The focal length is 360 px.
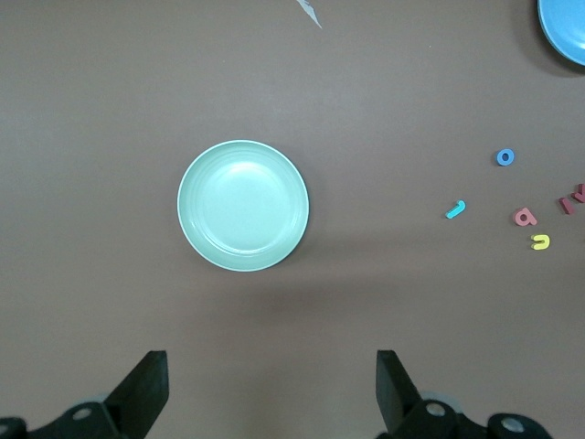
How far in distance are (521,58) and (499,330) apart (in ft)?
1.384

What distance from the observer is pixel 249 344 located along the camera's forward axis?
0.591m

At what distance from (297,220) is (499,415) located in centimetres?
44.9

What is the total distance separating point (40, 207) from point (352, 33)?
55.2 centimetres

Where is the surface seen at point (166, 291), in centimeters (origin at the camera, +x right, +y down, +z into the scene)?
(-21.1, 11.1, 57.9)

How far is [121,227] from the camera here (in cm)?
56.3

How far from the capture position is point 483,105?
52.2cm

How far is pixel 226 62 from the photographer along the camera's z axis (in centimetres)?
52.0

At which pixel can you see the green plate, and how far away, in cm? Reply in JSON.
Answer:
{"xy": [242, 204], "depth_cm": 54.7}

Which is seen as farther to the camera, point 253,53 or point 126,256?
point 126,256

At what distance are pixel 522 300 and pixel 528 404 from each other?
0.188 m

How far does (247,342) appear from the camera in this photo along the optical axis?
1.937ft

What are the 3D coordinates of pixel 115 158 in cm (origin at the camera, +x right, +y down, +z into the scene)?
(-27.9, -10.1, 54.6)

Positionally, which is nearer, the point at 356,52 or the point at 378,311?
the point at 356,52

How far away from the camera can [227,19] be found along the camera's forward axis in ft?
1.674

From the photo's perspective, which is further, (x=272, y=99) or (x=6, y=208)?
(x=6, y=208)

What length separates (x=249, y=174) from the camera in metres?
0.540

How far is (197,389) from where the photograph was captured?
60.7cm
